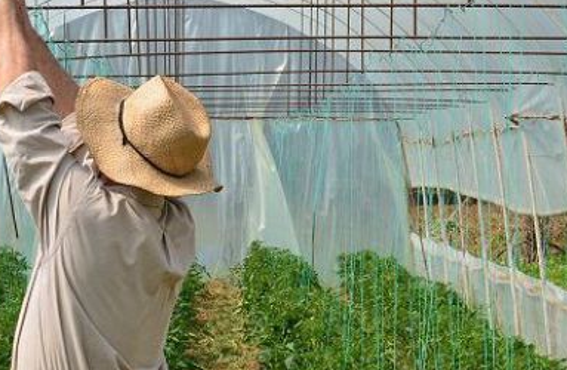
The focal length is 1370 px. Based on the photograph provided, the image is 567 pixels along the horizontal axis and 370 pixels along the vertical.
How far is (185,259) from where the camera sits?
3.47 meters

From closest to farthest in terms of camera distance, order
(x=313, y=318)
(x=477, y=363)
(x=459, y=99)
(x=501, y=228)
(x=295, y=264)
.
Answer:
(x=477, y=363) < (x=313, y=318) < (x=459, y=99) < (x=295, y=264) < (x=501, y=228)

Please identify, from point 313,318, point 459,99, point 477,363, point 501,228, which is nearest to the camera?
point 477,363

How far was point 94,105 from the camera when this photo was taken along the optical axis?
3378mm

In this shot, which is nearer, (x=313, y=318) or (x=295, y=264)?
(x=313, y=318)

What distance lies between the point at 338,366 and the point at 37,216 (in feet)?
22.4

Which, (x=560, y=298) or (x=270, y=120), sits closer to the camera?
(x=560, y=298)

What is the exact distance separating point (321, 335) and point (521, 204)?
5420mm

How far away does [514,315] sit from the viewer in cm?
1323

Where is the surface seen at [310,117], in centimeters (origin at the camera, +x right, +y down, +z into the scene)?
(41, -103, 2098)

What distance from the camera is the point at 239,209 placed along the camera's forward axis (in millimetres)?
22741

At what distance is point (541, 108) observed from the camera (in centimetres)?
1421

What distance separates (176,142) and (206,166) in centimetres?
36

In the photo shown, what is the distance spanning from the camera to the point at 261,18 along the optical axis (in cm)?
2128

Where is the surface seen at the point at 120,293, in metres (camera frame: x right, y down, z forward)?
(-0.39, 0.26, 3.26)

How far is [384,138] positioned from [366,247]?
1592mm

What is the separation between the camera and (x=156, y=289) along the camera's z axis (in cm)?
337

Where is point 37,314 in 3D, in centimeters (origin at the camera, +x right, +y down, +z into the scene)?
(-59, 31, 326)

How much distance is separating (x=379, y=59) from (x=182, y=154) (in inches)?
583

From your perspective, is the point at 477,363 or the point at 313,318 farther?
the point at 313,318

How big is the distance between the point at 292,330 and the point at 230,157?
1006 centimetres

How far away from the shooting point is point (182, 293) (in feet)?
51.3

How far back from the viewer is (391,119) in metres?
19.1
